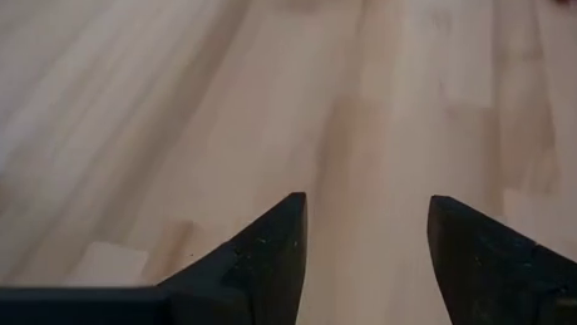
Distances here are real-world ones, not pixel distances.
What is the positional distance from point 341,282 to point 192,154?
0.499ft

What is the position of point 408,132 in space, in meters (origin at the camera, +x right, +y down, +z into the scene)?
(0.101, -0.025, 0.332)

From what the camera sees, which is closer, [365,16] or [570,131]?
[570,131]

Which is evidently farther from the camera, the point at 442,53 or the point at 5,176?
the point at 442,53

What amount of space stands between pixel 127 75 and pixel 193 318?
1.238 feet

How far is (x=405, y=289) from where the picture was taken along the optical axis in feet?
0.866

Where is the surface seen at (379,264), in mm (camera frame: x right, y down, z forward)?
(62, 69, 274)

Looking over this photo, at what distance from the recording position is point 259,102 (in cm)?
35.8

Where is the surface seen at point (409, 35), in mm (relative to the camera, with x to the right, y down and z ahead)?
(124, -130, 399)

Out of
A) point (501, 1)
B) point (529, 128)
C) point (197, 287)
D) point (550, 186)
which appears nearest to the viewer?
point (197, 287)

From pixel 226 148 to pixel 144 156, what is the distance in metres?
0.063

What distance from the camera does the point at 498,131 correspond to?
1.079ft

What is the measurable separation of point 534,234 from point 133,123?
325 mm

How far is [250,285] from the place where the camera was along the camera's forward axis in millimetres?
62

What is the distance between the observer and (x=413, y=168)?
0.313 meters

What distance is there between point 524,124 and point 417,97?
0.097 meters

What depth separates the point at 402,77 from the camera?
1.206 ft

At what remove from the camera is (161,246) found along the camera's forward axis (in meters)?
0.289

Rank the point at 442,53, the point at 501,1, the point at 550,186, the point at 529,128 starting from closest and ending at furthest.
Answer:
the point at 550,186 < the point at 529,128 < the point at 442,53 < the point at 501,1

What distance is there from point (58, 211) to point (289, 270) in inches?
10.95

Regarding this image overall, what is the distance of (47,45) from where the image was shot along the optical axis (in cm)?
40.7

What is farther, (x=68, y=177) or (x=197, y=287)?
(x=68, y=177)

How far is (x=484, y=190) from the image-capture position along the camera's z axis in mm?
299
